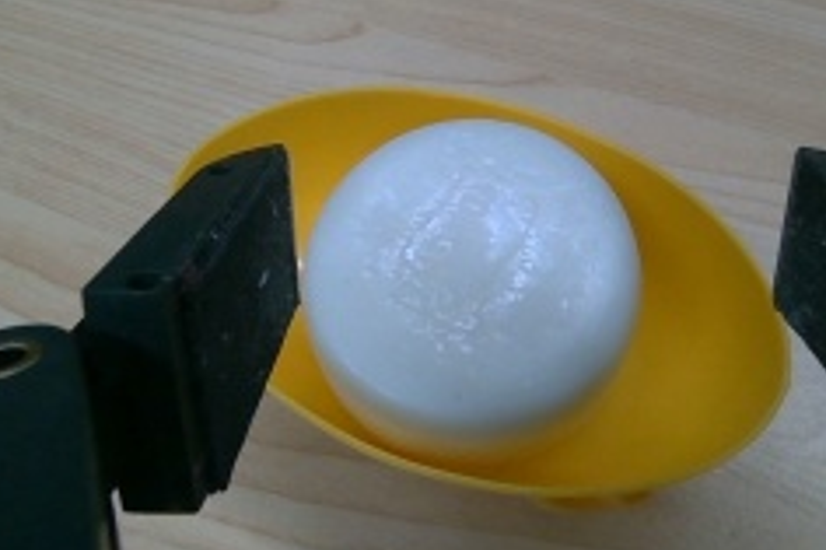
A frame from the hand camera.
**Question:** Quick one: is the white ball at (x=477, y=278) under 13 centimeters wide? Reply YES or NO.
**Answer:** YES

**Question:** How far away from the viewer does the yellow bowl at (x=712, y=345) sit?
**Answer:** around 14.6 centimeters

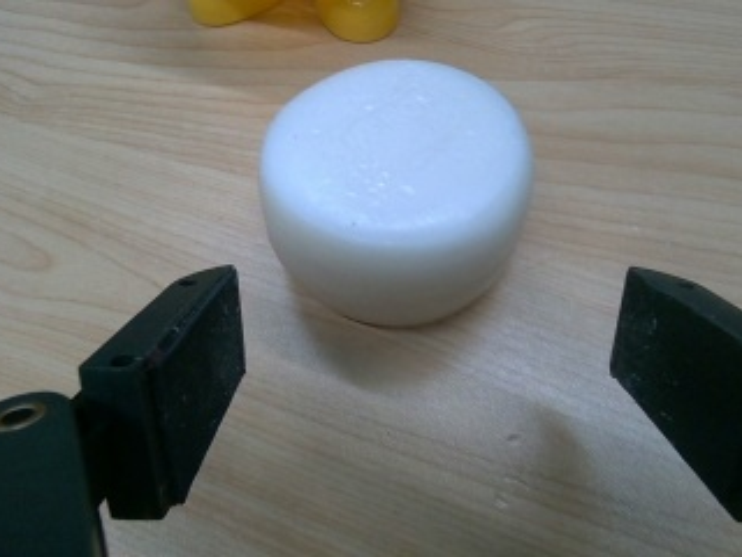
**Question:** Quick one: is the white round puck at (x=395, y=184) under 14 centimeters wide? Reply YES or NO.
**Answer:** YES

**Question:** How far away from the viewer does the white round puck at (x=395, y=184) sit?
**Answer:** around 10.7 centimeters

